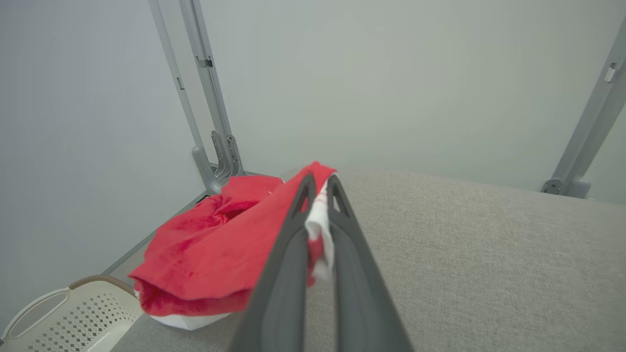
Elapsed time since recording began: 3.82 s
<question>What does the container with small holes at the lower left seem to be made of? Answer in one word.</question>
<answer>Plastic</answer>
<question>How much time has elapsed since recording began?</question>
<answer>3.82 seconds</answer>
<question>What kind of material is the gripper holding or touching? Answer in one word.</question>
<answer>Fabric</answer>
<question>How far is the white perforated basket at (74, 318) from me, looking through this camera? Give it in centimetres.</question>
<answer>46.9 cm</answer>
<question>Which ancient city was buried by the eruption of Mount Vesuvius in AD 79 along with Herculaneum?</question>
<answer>Pompeii</answer>
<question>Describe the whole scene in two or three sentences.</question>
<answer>A dark gripper reaches over a grey textured surface and meets a crumpled red and white cloth. A pale perforated basket with a handle sits at the lower left. Plain light panels with grey metal posts enclose the back and side.</answer>
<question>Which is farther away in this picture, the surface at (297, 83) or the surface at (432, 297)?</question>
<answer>the surface at (297, 83)</answer>
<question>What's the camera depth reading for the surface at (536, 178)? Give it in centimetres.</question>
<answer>56.5 cm</answer>
